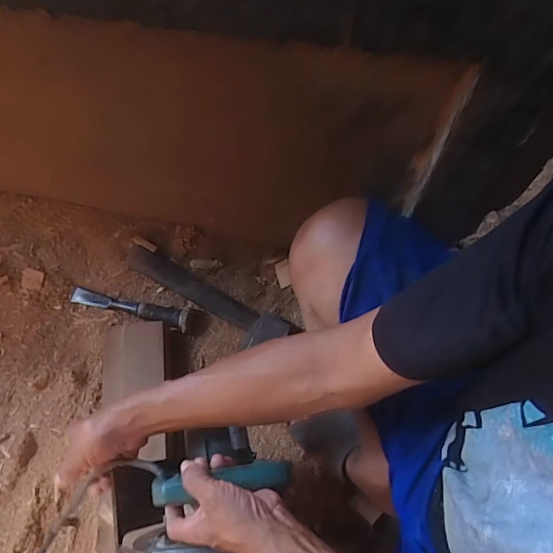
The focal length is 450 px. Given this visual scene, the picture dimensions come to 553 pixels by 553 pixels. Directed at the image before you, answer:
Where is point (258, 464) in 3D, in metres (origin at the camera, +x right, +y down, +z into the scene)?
(-0.020, 0.208, 0.481)

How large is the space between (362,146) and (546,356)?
302 mm

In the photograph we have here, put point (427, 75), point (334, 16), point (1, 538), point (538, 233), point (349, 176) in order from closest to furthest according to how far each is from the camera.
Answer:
point (538, 233) → point (334, 16) → point (427, 75) → point (349, 176) → point (1, 538)

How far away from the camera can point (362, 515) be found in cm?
66.9

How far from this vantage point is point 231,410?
17.61 inches

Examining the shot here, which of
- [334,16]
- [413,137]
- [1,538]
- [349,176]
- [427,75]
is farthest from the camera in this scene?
[1,538]

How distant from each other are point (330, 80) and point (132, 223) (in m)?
0.538

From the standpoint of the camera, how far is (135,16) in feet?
1.233

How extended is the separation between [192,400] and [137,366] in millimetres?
270

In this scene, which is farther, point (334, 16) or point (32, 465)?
point (32, 465)

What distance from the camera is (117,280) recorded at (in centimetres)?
84.4

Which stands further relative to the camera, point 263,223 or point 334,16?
point 263,223

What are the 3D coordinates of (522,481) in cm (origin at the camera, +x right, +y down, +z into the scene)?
(17.2, 14.5, 32.3)

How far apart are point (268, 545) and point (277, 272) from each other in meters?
0.551

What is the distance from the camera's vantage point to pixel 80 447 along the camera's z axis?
1.488ft

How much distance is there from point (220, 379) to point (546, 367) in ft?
0.902

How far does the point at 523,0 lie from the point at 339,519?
642 mm

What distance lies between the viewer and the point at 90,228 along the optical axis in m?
0.846

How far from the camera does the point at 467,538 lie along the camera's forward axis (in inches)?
13.66

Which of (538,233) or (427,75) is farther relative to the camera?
(427,75)

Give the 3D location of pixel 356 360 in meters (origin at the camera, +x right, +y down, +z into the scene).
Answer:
(0.069, 0.076, 0.402)

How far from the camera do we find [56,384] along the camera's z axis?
0.744 m

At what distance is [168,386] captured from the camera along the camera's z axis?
462mm
